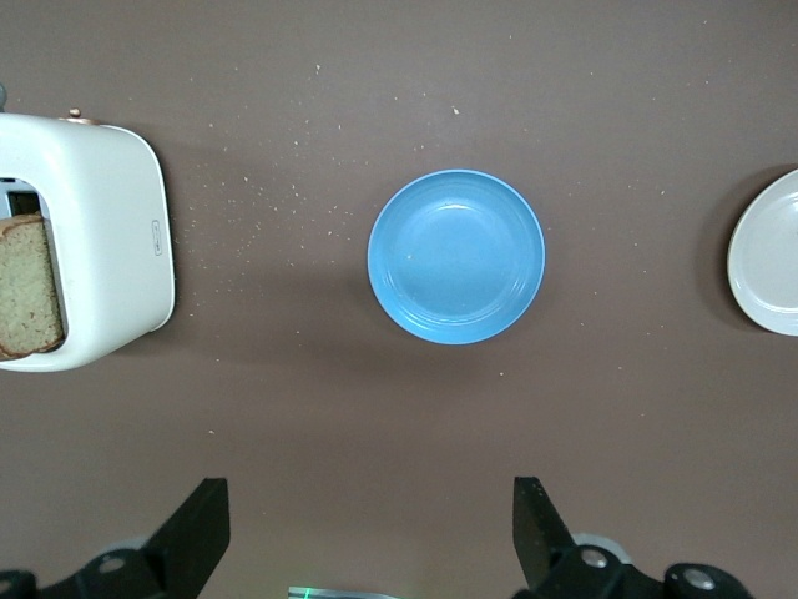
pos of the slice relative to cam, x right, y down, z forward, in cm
-30.5, 2.1, 39.3
